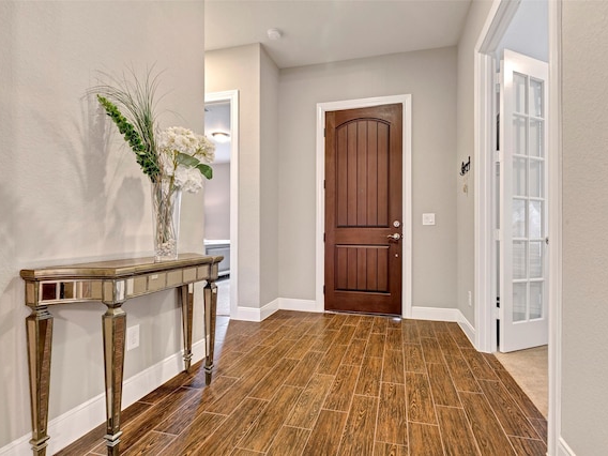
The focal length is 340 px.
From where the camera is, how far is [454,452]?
1413 millimetres

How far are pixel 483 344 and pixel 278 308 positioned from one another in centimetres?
217

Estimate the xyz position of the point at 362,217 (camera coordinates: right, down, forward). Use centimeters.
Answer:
(64, -11, 370)

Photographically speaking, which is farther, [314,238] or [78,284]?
[314,238]

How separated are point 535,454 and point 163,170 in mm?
2150

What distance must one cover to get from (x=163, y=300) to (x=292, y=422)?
1061 millimetres

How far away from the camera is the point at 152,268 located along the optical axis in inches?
62.1

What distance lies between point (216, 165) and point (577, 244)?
8.62 m

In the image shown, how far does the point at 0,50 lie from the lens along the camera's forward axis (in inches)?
50.2

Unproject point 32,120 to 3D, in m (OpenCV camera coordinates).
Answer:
(-1.09, -0.43, 1.38)

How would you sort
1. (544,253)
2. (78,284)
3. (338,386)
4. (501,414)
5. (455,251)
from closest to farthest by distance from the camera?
1. (78,284)
2. (501,414)
3. (338,386)
4. (544,253)
5. (455,251)

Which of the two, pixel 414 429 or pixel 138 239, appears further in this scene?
pixel 138 239

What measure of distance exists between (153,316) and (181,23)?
6.26 ft

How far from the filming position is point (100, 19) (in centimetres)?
169

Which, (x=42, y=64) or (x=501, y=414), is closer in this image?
(x=42, y=64)

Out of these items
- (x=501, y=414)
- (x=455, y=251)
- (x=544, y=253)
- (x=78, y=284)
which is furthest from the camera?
(x=455, y=251)

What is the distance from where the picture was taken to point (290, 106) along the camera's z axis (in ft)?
13.1

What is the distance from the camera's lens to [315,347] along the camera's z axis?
2715 mm

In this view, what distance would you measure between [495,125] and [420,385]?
1.94 metres

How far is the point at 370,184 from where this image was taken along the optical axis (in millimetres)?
3683

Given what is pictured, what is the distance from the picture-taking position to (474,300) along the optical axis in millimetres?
2653

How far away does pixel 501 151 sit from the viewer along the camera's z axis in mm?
2527

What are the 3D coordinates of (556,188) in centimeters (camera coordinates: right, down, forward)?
(98, -15, 129)
